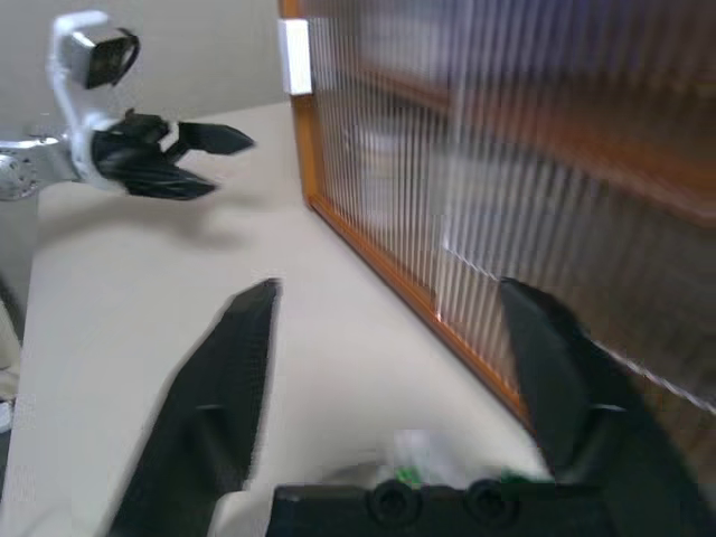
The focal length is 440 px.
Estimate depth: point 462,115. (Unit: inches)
About 8.8 in.

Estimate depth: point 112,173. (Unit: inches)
About 14.2 in.

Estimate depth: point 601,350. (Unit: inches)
About 3.0 in.

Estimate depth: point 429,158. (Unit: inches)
About 10.3 in.

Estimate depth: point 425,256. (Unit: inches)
About 12.1 in.

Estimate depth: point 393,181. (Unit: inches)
About 12.4 in.

